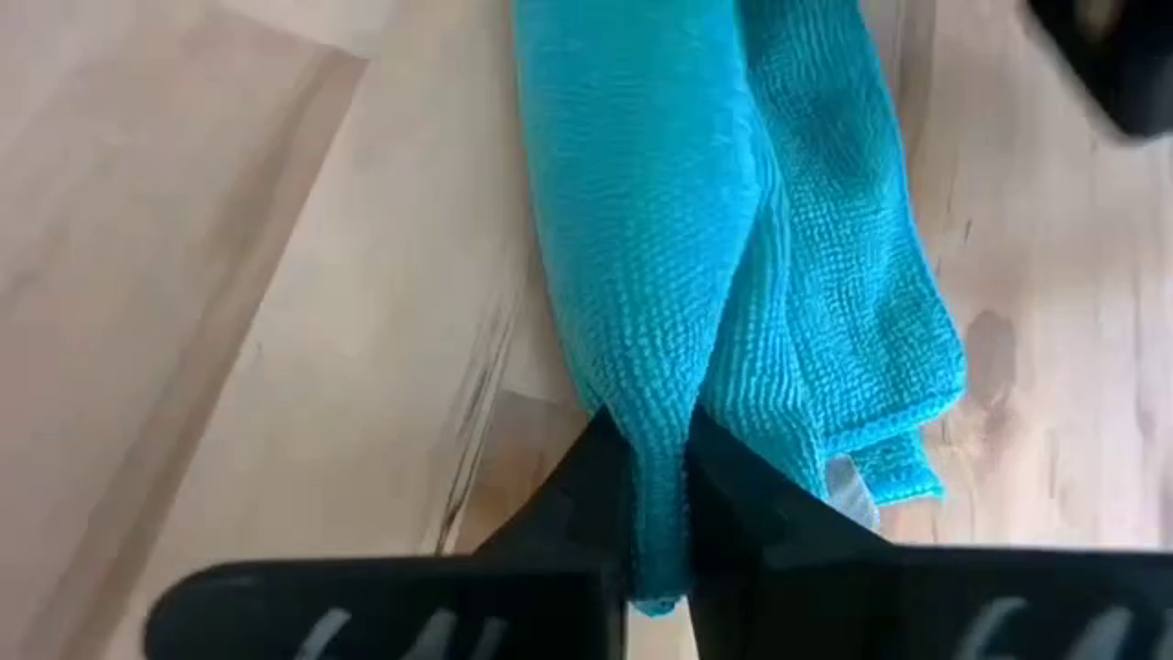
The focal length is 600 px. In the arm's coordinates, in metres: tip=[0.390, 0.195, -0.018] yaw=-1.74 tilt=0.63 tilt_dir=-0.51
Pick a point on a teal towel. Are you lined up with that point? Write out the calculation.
Teal towel: pixel (746, 301)
Where the gripper would land if it went straight down: (650, 433)
Gap right in the image: about 0.014 m
Gap up in the image: about 0.022 m
Image right, in the arm's axes = (cos(yaw), sin(yaw)) = (cos(-1.74), sin(-1.74)) = (-0.168, -0.986)
Image up, in the arm's axes = (-sin(yaw), cos(yaw)) = (0.986, -0.168)
Move = gap right * image right + gap up * image up = 0.014 * (-0.168, -0.986) + 0.022 * (0.986, -0.168) = (0.019, -0.018) m
Target = tip + move = (0.390, 0.195) + (0.019, -0.018) = (0.409, 0.177) m
Length of the move = sqrt(0.019^2 + (-0.018)^2) = 0.026 m
Lined up (within 0.02 m)? 0.026 >= 0.02, so no
